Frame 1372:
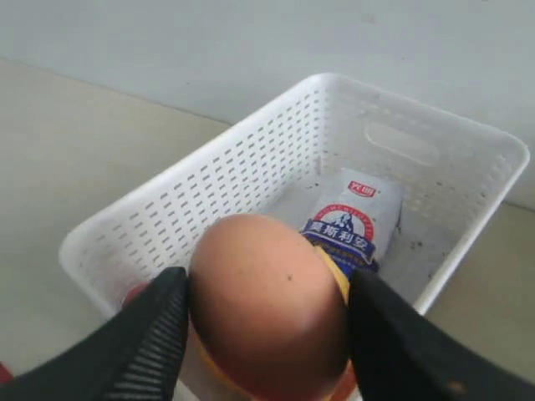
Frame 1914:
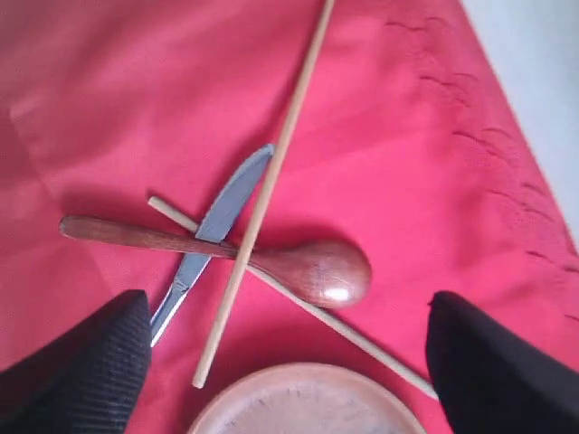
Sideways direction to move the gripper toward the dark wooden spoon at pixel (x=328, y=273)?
right

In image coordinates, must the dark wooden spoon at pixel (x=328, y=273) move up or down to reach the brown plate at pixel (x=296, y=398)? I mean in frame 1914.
down

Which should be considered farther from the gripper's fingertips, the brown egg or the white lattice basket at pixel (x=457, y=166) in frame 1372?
the white lattice basket

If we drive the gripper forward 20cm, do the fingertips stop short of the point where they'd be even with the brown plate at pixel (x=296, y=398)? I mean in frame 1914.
no

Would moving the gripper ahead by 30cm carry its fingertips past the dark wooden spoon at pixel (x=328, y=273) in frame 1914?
yes

